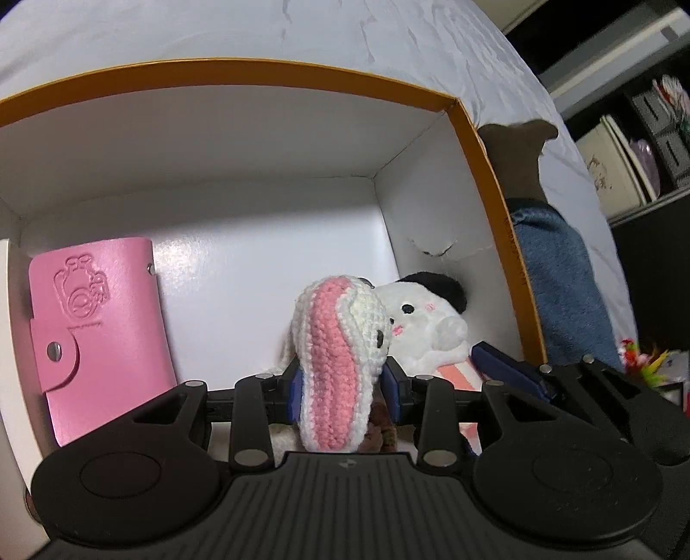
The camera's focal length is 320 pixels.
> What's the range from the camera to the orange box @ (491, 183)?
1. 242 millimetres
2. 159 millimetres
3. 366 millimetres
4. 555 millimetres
2.
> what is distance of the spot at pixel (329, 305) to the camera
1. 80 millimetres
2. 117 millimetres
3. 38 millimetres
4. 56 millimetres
2.
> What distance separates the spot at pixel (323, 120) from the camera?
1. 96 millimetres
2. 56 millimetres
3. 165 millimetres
3.
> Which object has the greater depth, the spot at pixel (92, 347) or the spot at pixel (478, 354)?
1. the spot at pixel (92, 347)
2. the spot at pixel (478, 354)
2.
